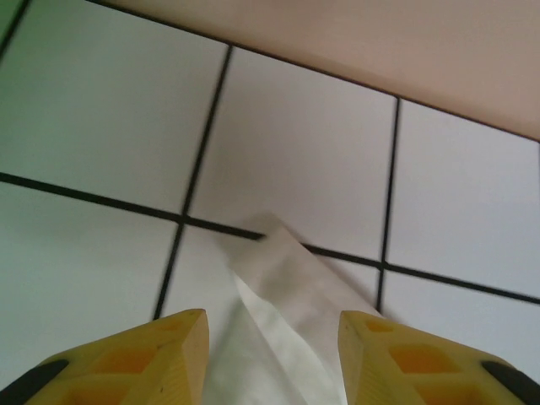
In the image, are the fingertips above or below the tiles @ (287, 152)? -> below
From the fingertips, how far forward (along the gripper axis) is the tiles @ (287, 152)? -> approximately 9.5 cm
